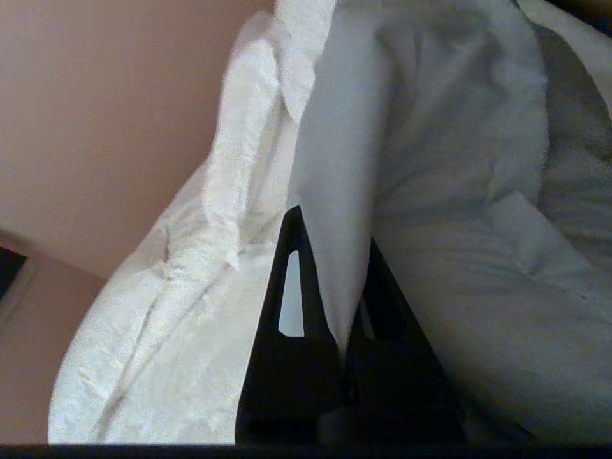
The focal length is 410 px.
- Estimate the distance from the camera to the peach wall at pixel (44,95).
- roughly 1.98 m
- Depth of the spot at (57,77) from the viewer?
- roughly 1.93 m
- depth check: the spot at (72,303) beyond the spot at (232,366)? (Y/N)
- Y
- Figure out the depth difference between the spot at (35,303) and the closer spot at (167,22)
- roughly 0.68 m
